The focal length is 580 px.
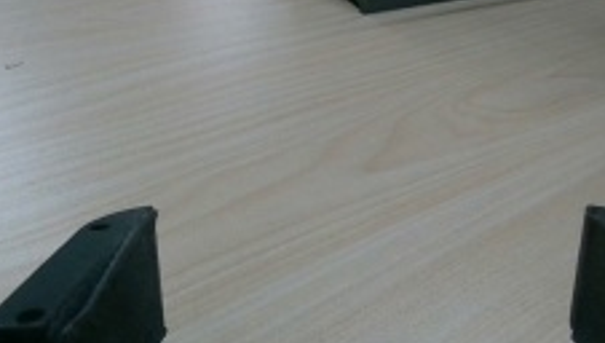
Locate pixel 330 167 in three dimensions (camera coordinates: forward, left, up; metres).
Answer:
(0.248, -0.012, 0.001)

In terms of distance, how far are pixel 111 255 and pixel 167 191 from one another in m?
0.14

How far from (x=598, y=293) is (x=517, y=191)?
168 mm

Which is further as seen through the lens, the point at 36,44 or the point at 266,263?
the point at 36,44

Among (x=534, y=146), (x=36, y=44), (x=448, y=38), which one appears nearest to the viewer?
(x=534, y=146)

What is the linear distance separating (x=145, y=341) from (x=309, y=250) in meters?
0.12

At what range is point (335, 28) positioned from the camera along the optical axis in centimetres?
37.3

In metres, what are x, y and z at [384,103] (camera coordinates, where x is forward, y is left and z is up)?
(0.300, -0.042, 0.035)

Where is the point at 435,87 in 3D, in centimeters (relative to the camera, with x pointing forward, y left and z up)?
(32.1, -7.4, 4.6)

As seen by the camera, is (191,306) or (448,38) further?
(448,38)

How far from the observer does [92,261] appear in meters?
0.08

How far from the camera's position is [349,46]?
1.157ft

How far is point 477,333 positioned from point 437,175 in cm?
8.6

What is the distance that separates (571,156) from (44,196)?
23.4cm

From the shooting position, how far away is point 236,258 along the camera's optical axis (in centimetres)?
19.8

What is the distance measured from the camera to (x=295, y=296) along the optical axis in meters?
0.19

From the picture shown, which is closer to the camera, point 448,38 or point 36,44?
point 36,44

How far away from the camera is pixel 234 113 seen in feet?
0.90

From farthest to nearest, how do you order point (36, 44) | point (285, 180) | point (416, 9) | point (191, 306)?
point (416, 9), point (36, 44), point (285, 180), point (191, 306)

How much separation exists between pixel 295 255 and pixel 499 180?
106mm

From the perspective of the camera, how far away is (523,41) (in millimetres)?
390

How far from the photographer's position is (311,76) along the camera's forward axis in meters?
0.32

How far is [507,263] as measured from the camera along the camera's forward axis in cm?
21.1
